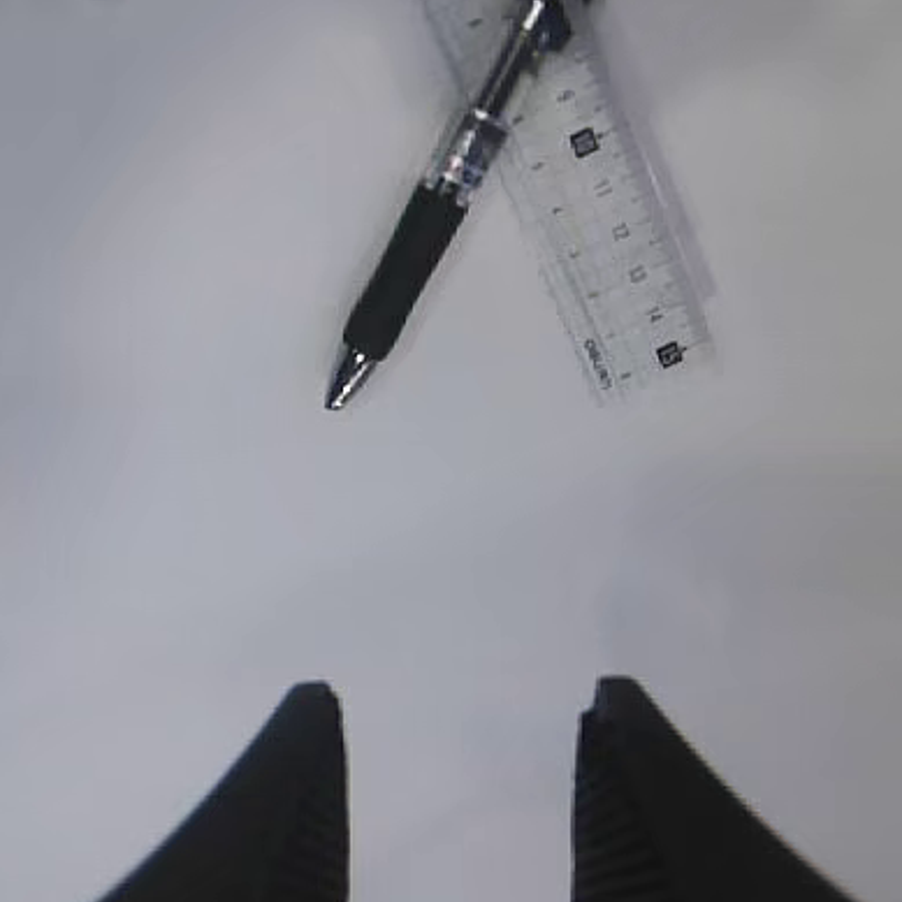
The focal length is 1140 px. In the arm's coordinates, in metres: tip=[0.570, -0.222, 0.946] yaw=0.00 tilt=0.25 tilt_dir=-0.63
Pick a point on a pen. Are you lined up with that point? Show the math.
Pen: at (455, 172)
Spot straight below the gripper: (301, 223)
Offset right in the picture ≈ 0.031 m
Offset up in the picture ≈ 0.011 m
Picture right, in the arm's axes = (cos(yaw), sin(yaw)) = (cos(0.00), sin(0.00)) = (1.000, 0.000)
Picture up, in the arm's axes = (-sin(yaw), cos(yaw)) = (0.000, 1.000)
Move = offset right · picture right + offset up · picture up = 0.031 · (1.000, 0.000) + 0.011 · (0.000, 1.000) = (0.031, 0.011) m
New position = tip + move = (0.570, -0.222) + (0.031, 0.011) = (0.601, -0.211) m
Length of the move = √(0.031² + 0.011²) = 0.033 m
Lined up (within 0.02 m)? 0.033 ≥ 0.02, so no
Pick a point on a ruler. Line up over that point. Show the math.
Ruler: at (627, 277)
Spot straight below the gripper: (301, 223)
Offset right in the picture ≈ 0.067 m
Offset up in the picture ≈ -0.011 m
Picture right, in the arm's axes = (cos(yaw), sin(yaw)) = (cos(0.00), sin(0.00)) = (1.000, 0.000)
Picture up, in the arm's axes = (-sin(yaw), cos(yaw)) = (0.000, 1.000)
Move = offset right · picture right + offset up · picture up = 0.067 · (1.000, 0.000) + (-0.011) · (0.000, 1.000) = (0.067, -0.011) m
New position = tip + move = (0.570, -0.222) + (0.067, -0.011) = (0.637, -0.233) m
Length of the move = √(0.067² + (-0.011)²) = 0.068 m
Already lined up (within 0.02 m)? 0.068 ≥ 0.02, so no
